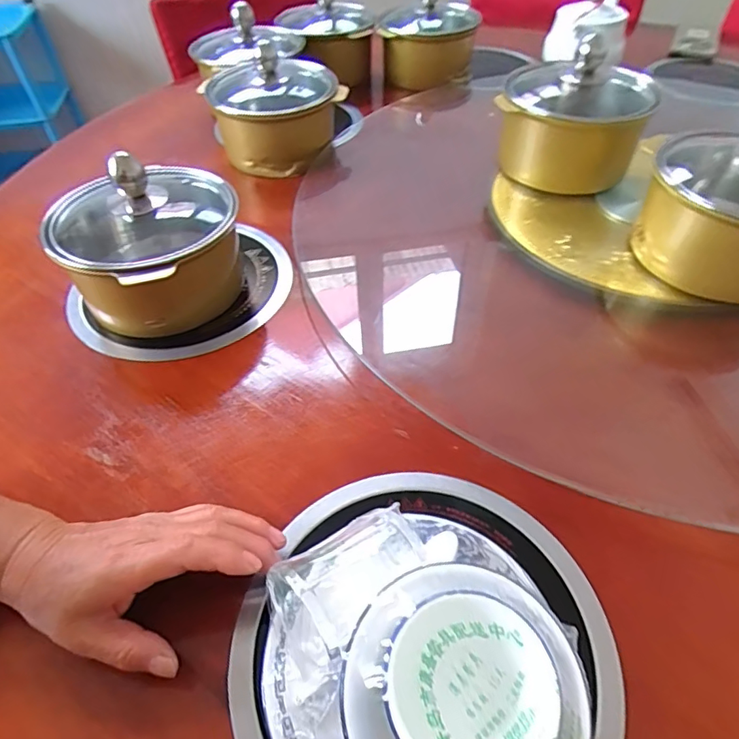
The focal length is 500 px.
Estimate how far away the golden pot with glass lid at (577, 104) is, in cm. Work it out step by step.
Endpoints: (495, 99), (660, 99)
True size ~ 19.4 cm
Apparent size = 660 - 495 = 165 px
Depth = focal length * true size / apparent size = 500 * 19.4 / 165 = 58.8 cm
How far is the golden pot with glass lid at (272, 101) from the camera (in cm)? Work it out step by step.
Endpoints: (226, 153), (335, 74)
True size ~ 17.8 cm
Apparent size = sqrt((335 - 226)**2 + (153 - 74)**2) = 135 px
Depth = focal length * true size / apparent size = 500 * 17.8 / 135 = 65.9 cm
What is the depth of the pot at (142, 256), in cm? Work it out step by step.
Endpoints: (40, 242), (239, 242)
True size ~ 18.0 cm
Apparent size = 239 - 40 = 199 px
Depth = focal length * true size / apparent size = 500 * 18.0 / 199 = 45.2 cm
